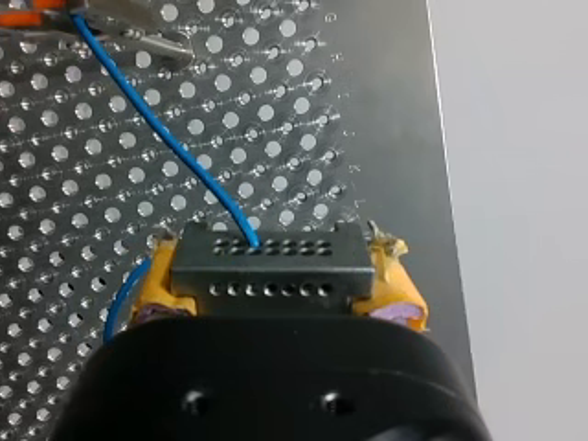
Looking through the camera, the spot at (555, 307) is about 13 inches away.
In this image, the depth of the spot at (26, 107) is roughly 12 inches.
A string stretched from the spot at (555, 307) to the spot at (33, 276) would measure 12 inches.
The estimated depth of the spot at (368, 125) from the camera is 12 inches.
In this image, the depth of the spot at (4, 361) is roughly 14 inches.
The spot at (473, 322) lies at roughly 13 inches from the camera.
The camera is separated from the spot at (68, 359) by 14 inches.
